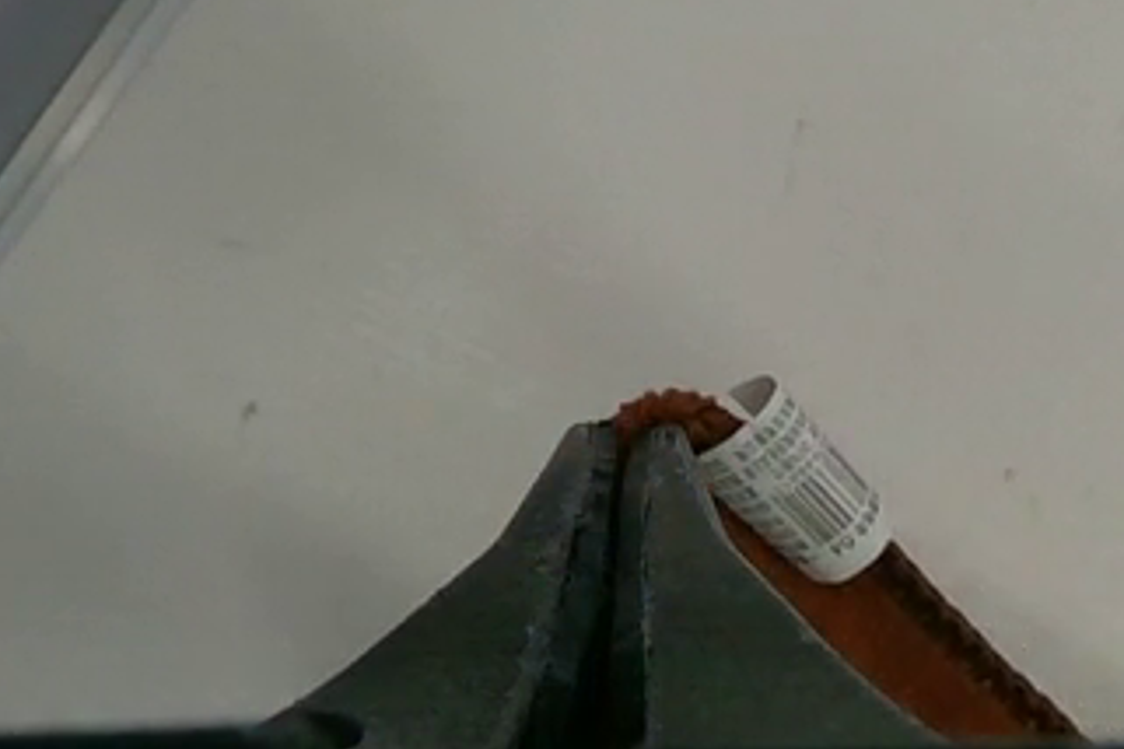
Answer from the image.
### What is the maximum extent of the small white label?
2.0 centimetres.

